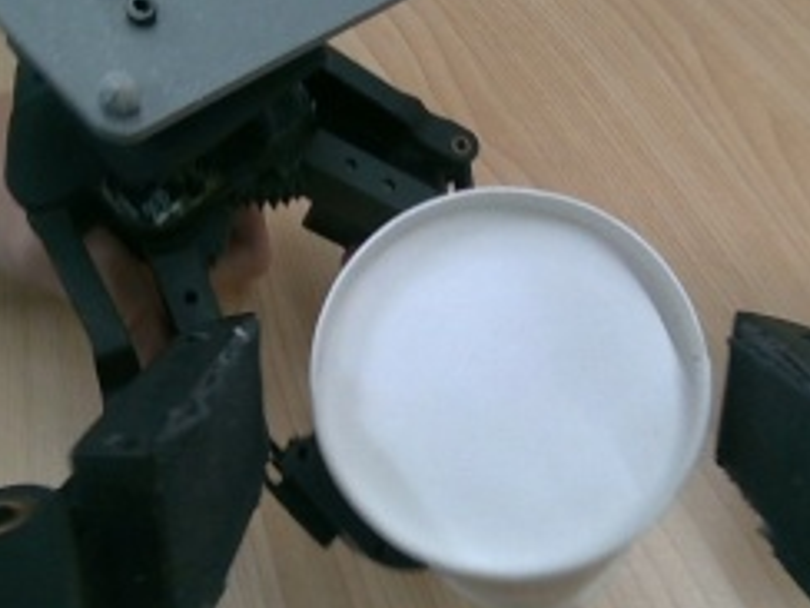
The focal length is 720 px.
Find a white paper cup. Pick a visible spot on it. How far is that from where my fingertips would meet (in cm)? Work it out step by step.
Where the fingertips would meet: pixel (487, 360), depth ≈ 11.2 cm
White paper cup: pixel (512, 367), depth ≈ 12.7 cm
Forward = object depth − fingertip depth = 12.7 − 11.2 = 1.5 cm
Right of the fingertips ≈ 0.6 cm
Down from the fingertips ≈ 0.2 cm
Distance = √(forward² + right² + down²) = √(1.5² + 0.6² + 0.2²) = 1.6 cm
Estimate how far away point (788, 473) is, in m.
0.09
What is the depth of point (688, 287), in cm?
25.9
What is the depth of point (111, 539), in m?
0.07
